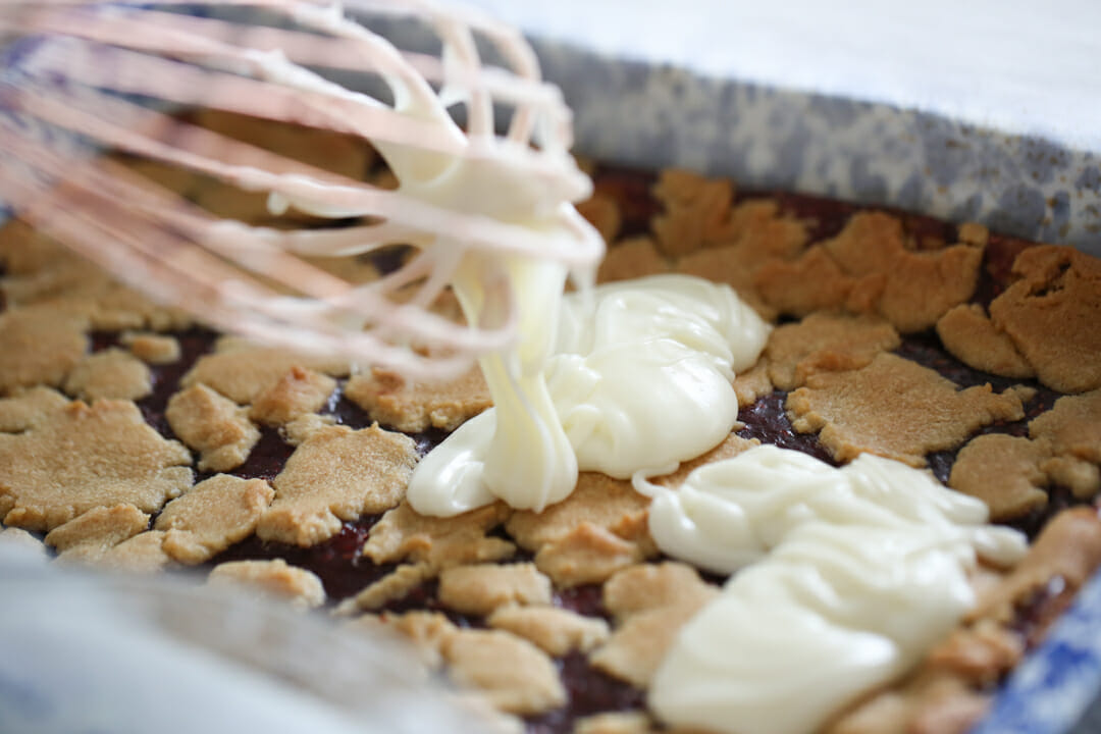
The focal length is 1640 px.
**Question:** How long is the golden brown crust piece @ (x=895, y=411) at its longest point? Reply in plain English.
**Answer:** About 1.9 inches.

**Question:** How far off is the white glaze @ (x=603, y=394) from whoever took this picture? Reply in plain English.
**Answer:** I'd say 13.0 inches.

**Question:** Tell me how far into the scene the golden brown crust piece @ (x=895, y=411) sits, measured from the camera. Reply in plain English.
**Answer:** About 13.3 inches.

